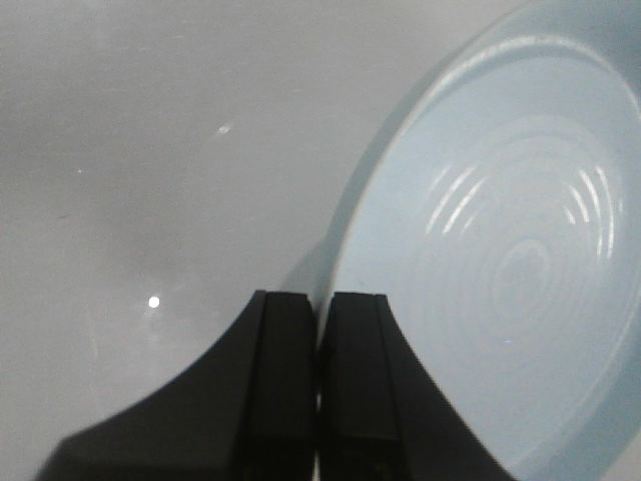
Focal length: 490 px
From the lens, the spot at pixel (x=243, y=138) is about 21.9 centimeters away.
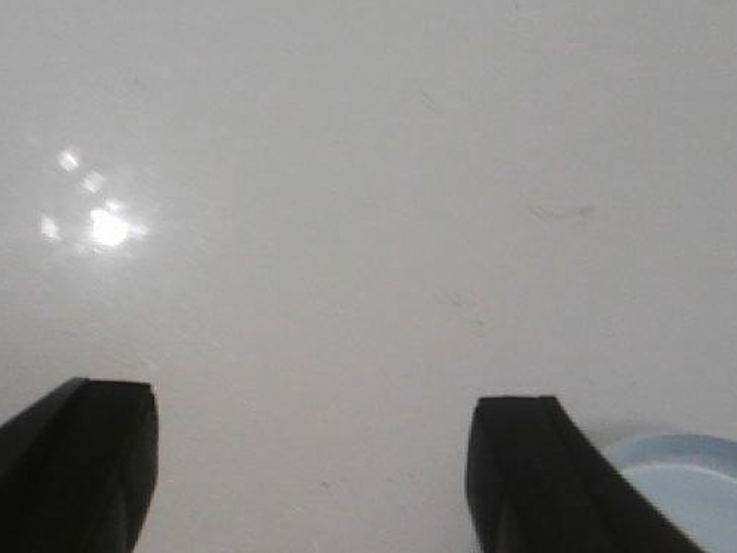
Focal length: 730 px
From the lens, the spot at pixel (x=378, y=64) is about 43.5 centimeters away.
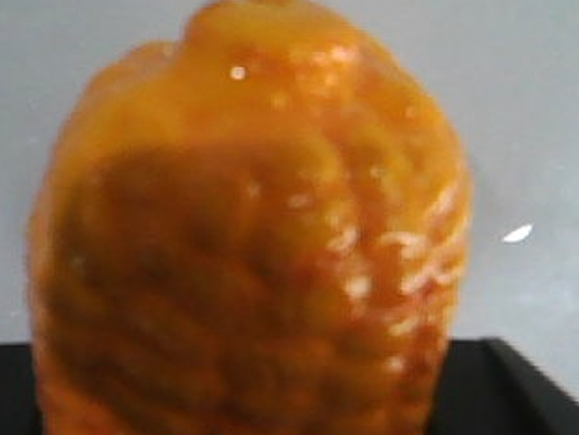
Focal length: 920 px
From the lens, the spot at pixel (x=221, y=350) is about 8.0 centimeters away.
